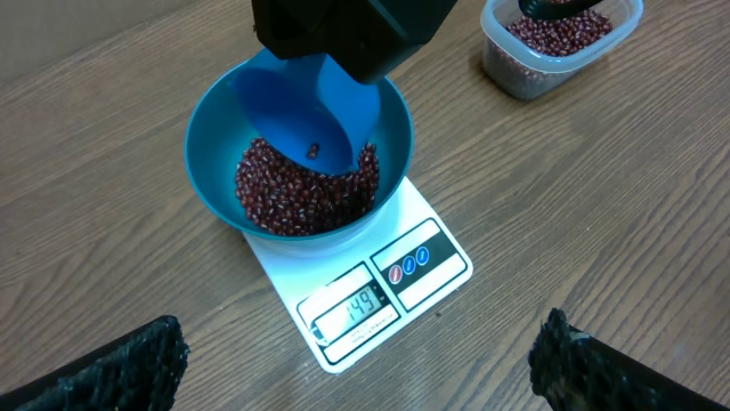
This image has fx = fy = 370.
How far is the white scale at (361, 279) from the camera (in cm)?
32.0
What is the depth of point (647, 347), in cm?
30.9
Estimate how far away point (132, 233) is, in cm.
34.7
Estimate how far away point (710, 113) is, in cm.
40.9
